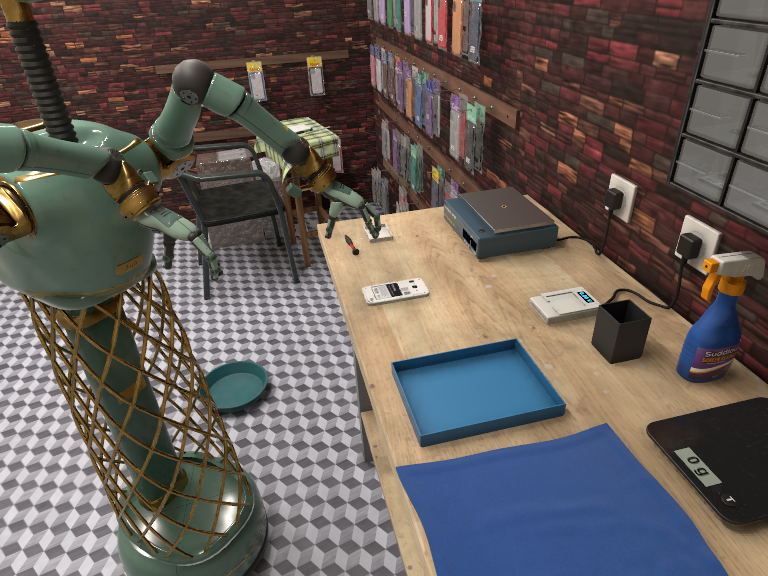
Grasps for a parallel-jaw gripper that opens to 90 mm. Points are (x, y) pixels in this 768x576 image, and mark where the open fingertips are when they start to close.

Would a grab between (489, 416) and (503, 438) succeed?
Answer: Yes

